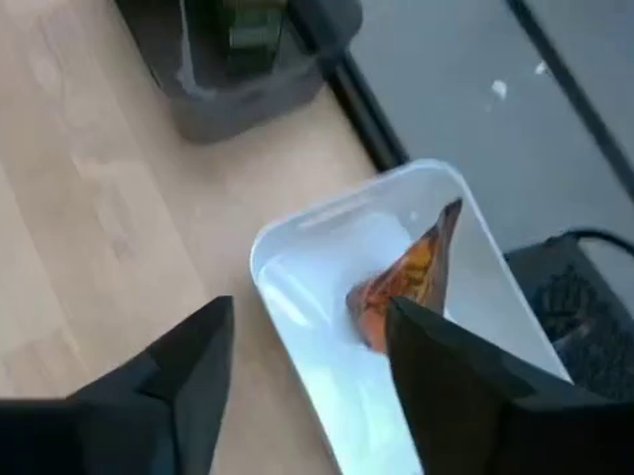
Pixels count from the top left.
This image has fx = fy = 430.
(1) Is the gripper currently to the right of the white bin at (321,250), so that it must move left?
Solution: No
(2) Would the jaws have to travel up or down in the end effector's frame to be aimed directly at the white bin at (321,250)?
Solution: down
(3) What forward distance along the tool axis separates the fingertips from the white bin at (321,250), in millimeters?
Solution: 196
